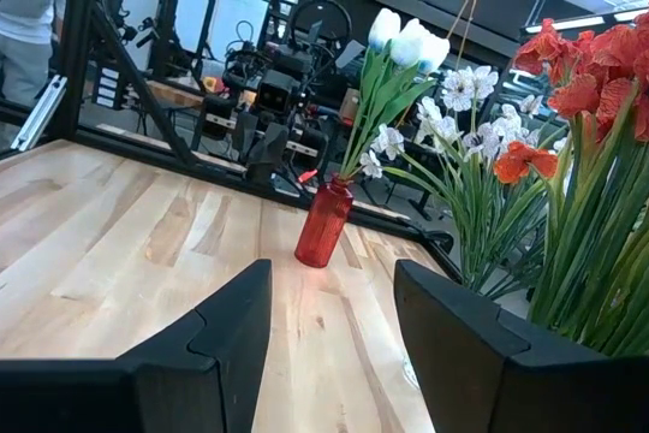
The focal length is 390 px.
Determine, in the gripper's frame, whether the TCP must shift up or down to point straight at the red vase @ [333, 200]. down
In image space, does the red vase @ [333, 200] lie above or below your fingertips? above
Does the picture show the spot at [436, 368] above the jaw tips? no
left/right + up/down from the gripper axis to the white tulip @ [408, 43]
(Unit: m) right 0.107 metres, up 0.082 metres
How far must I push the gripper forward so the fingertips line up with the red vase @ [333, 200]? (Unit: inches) approx. 16.2 inches
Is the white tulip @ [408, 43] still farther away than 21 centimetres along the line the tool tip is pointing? yes
